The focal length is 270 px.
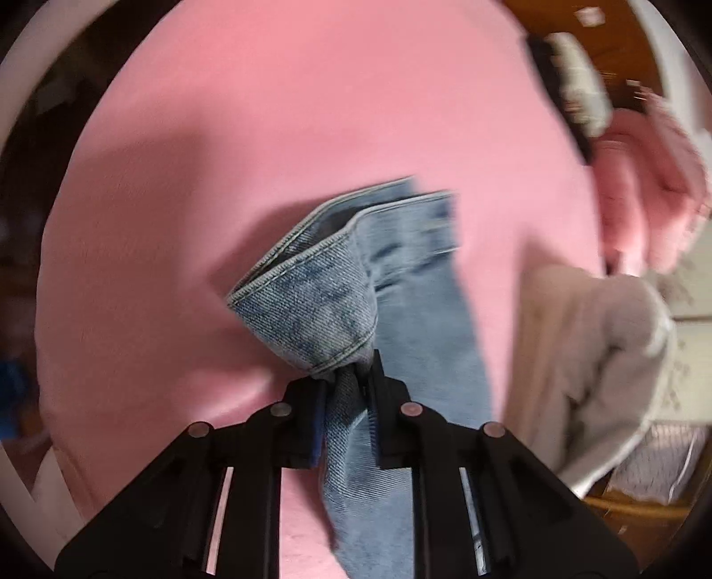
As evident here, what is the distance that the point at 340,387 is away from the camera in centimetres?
9.0

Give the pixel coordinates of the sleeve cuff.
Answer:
[311, 307]

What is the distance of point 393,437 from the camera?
0.065 metres

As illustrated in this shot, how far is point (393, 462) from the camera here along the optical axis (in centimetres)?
6.0
